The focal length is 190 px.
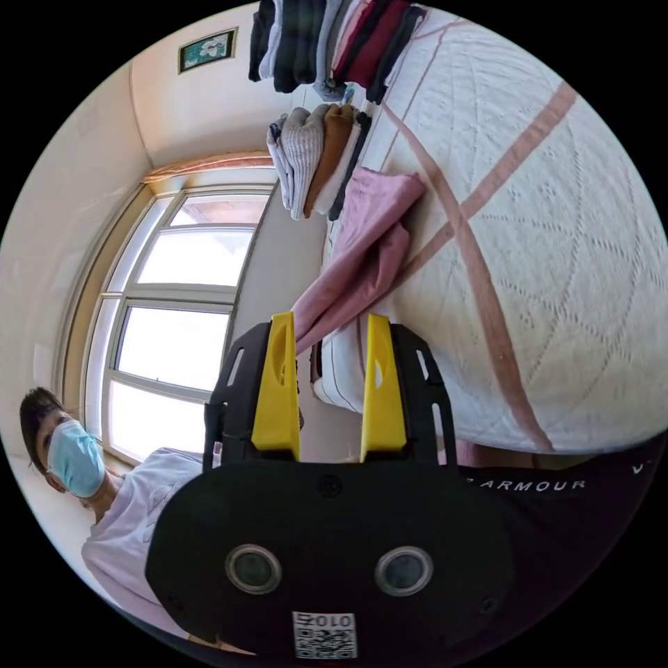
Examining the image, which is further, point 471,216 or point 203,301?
point 203,301

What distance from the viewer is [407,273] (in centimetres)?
14.4

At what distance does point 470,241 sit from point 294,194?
0.634m

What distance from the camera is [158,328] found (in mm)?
1232

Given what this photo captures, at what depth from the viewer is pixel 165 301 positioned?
48.69 inches

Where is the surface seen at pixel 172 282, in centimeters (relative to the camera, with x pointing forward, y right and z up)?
(129.1, -138.0, 52.0)

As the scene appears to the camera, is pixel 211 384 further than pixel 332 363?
Yes

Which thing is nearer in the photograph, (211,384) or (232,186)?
(211,384)

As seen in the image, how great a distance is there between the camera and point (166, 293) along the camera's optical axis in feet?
4.082

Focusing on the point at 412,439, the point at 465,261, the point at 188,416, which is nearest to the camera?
the point at 412,439

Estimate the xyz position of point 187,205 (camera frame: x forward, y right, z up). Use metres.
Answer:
(1.590, -1.753, 1.640)

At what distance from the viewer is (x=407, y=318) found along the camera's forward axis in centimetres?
14.6

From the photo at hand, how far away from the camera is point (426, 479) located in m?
0.045

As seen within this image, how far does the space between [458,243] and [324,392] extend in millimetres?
594

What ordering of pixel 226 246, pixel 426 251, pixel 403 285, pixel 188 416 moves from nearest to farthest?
pixel 426 251, pixel 403 285, pixel 188 416, pixel 226 246

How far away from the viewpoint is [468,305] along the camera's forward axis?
86mm

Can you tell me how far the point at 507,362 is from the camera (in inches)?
2.63

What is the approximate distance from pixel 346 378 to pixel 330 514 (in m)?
0.312

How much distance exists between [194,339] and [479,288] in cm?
164.4

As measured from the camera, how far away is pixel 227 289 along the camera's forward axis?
4.322 ft

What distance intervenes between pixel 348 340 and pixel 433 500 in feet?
0.889

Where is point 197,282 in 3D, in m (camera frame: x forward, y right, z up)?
(1.329, -1.120, 0.491)

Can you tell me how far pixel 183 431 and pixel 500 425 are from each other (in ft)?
5.664
